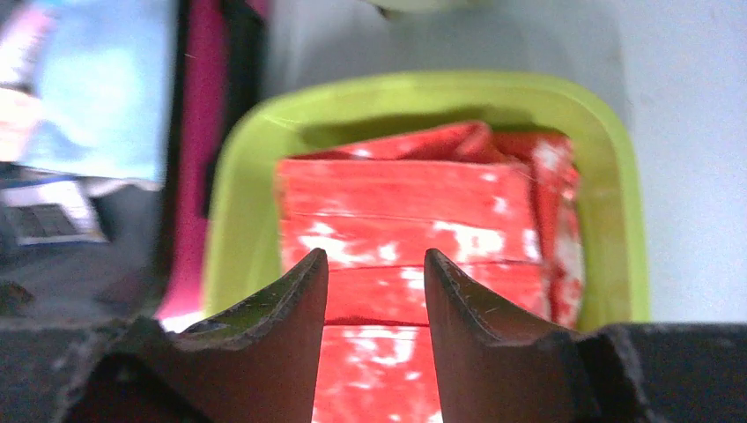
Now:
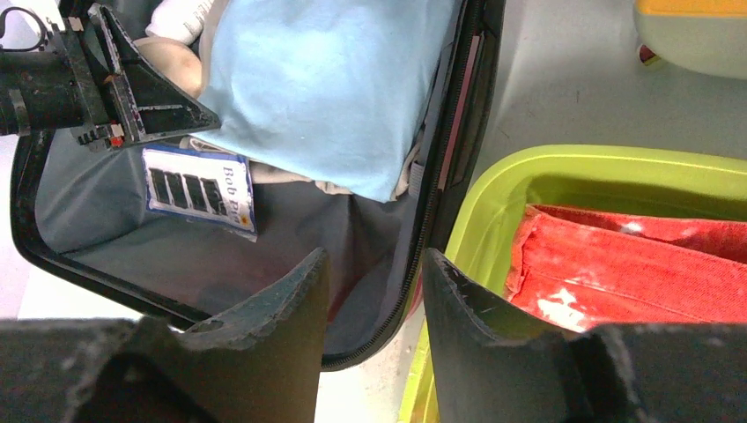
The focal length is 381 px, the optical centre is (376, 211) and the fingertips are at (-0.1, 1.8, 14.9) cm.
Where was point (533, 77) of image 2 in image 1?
[313, 51]
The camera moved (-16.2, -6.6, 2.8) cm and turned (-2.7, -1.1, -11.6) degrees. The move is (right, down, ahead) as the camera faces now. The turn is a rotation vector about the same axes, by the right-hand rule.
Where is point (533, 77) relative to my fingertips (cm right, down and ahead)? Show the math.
In image 1: (313, 51)
Lens distortion: small
Without the rotation = (313, 51) rotated by (2.7, 1.1, 11.6) degrees = (355, 21)
Parallax in x = 355 - 533 = -178 px
Pixels from centre = 355 - 376 = -21 px
Depth = (focal length · move right - pixels from centre · move ahead) / parallax = (381 · (-16.2) - (-21) · 2.8) / (-178) = (-6172.2 - (-58.8)) / (-178) = -6113.4 / (-178) = 34.3 cm
Right of the camera ≈ 14.2 cm
Down from the camera ≈ -12.2 cm
Offset = (right, down, depth) - fingertips = (14.2, -12.2, 34.3) - (-0.1, 1.8, 14.9) = (14.3, -14.0, 19.4) cm
Would closing now pinch that exact spot? no
